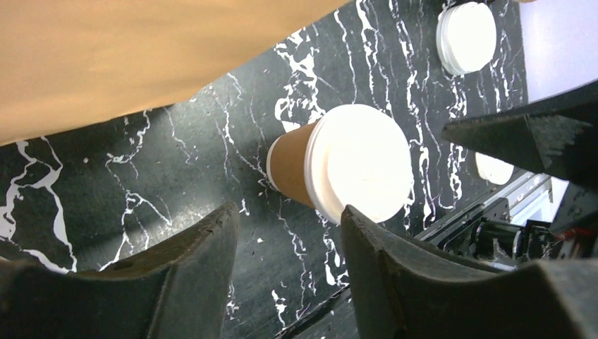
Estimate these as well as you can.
d(the surface at <153, 192>, the surface at <344, 90>): 215 mm
extra camera distance the surface at <372, 58> compared to the surface at <204, 102>: 100 mm
the surface at <344, 90> depth (from camera): 328 mm
